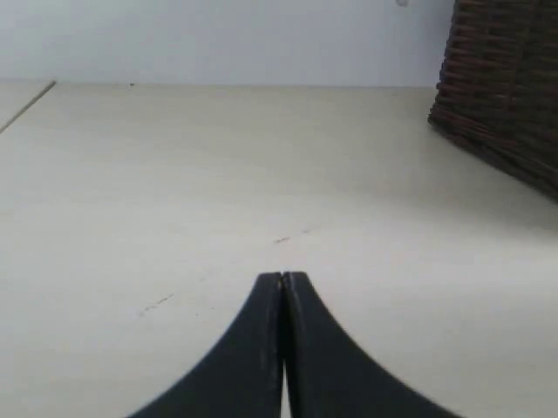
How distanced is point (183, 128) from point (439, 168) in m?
0.31

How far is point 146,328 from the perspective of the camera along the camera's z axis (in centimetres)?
30.5

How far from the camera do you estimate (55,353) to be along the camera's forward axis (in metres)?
0.29

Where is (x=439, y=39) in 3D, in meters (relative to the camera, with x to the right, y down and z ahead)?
(0.227, -0.210, 0.606)

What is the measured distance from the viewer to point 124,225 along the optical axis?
0.39m

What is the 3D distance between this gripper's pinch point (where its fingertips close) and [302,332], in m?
0.04

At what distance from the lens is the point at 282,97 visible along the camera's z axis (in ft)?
2.05

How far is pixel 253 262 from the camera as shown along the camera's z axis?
35.7 cm

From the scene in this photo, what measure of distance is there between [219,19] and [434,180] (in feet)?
1.20

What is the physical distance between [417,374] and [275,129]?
0.34 m

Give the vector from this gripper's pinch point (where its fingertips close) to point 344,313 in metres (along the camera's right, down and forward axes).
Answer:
(0.048, 0.059, 0.197)

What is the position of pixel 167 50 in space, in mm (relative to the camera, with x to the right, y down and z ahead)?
(-160, -203, 629)

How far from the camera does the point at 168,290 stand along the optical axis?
0.33 metres

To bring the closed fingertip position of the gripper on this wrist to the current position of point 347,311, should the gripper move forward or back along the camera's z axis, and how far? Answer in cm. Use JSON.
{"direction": "forward", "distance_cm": 19.8}

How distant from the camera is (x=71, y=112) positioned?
57.8 cm

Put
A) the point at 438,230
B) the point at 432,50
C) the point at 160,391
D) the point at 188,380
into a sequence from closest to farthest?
1. the point at 188,380
2. the point at 160,391
3. the point at 438,230
4. the point at 432,50

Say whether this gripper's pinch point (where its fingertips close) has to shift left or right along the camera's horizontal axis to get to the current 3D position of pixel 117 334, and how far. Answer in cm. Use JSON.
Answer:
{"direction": "left", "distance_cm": 11.3}

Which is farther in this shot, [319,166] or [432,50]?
[432,50]

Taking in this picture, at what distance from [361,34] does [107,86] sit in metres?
0.38

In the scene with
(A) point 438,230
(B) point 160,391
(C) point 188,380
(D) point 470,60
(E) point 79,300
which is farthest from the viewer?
(D) point 470,60

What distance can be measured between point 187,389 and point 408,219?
36.4 centimetres

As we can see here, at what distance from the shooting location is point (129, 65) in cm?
64.5

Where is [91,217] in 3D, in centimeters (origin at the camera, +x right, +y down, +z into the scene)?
(-17.4, 2.6, 40.3)

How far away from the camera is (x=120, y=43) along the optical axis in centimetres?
62.5

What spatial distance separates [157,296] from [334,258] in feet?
0.48

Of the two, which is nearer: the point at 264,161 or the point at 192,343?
the point at 192,343

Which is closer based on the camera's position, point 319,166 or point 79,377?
point 79,377
